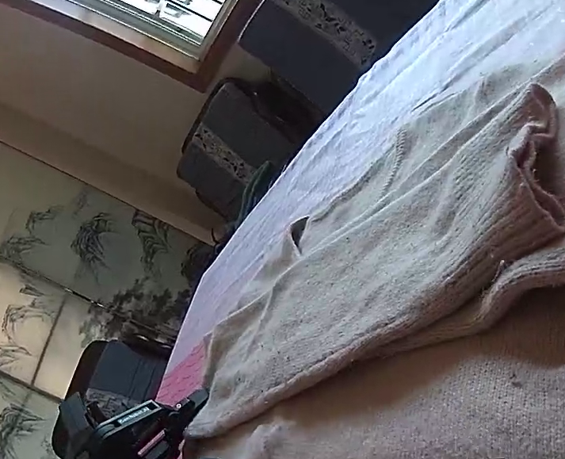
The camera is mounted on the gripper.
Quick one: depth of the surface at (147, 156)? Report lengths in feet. 7.7
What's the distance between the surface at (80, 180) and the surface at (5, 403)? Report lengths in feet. 3.6
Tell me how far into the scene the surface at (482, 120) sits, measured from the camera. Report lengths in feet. 0.8
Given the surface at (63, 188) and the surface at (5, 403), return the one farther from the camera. surface at (63, 188)
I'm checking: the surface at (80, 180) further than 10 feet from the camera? Nope.
